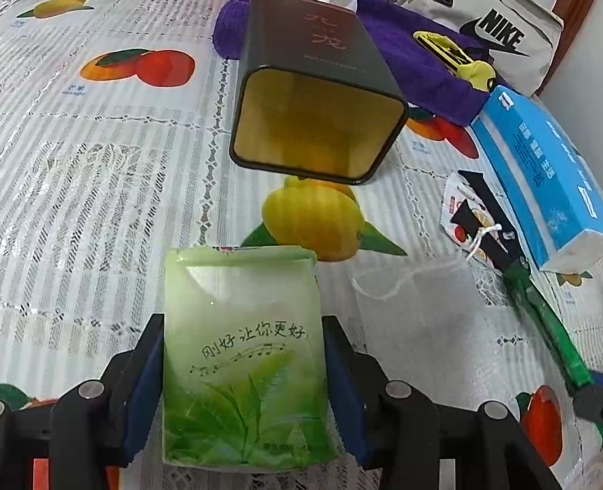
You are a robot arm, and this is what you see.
How far into the scene is the tin at (317, 115), counting from the camera? (in mm) 154
i need the depth for point (39, 3)
(in mm) 226
Who is nearer to the camera, point (433, 173) or the tablecloth at (24, 205)? tablecloth at (24, 205)
For this image, is point (349, 37) less than 84 millimetres away from the camera? Return a boolean. false
